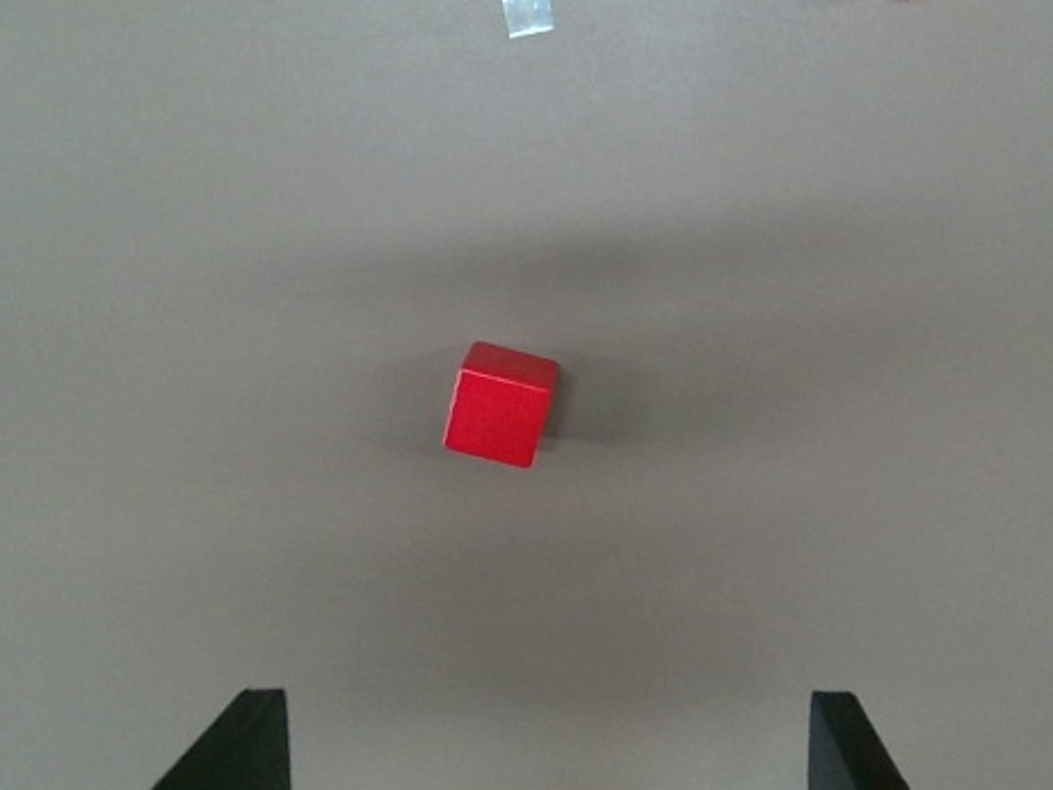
The picture puts the red block at pixel (505, 389) at a depth of 46 cm.
To grasp the red block at pixel (505, 389), the gripper must open about 5 cm.
